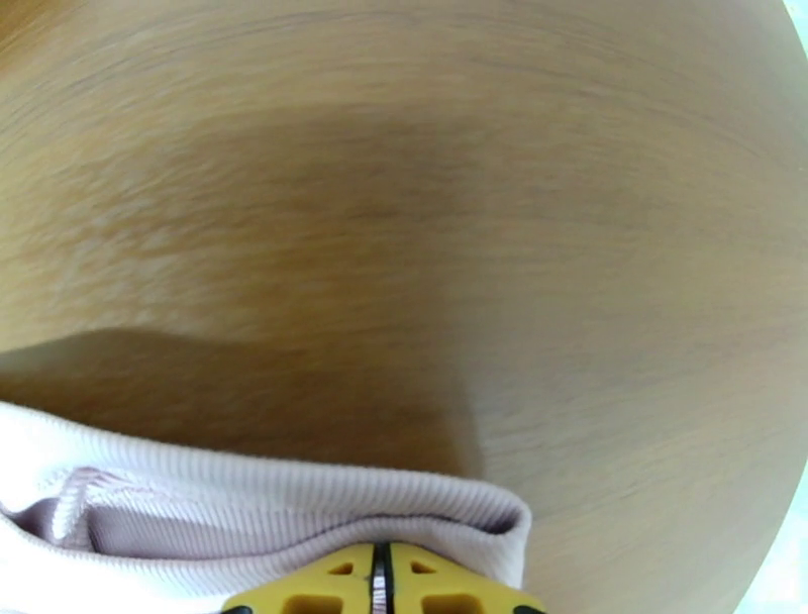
The fabric at (116, 523) lies to the gripper's left.
